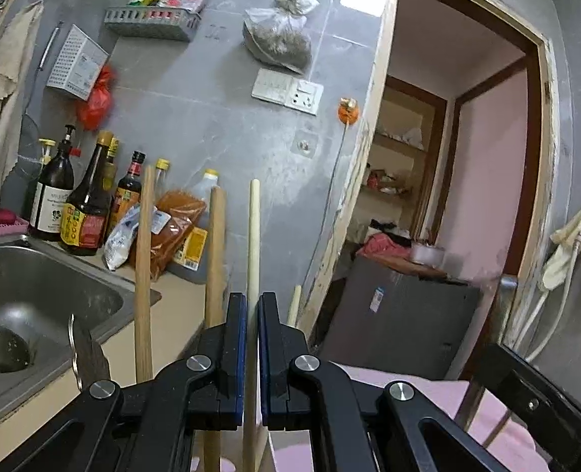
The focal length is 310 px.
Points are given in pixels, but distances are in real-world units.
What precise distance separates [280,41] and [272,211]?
417 mm

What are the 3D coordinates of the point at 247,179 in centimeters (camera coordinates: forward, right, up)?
(73.6, -10.4, 13.8)

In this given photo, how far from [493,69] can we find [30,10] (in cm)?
211.5

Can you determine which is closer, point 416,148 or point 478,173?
point 478,173

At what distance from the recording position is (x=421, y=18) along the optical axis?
1.44 meters

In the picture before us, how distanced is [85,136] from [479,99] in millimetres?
2053

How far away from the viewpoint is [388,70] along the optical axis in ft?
6.28

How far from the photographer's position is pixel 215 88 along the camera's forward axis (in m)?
0.71

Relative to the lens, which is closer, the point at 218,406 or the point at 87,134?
the point at 218,406

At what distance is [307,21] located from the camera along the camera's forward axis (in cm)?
70.3

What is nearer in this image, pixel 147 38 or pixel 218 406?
pixel 218 406

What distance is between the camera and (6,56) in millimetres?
310

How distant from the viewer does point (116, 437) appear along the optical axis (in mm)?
55

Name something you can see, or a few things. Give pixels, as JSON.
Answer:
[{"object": "pale wooden stick", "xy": [252, 286]}]

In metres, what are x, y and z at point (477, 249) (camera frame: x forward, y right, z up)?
(1.377, 0.964, -0.076)

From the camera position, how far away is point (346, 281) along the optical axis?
1628 millimetres

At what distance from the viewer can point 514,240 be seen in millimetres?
918

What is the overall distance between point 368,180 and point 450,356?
4.174ft
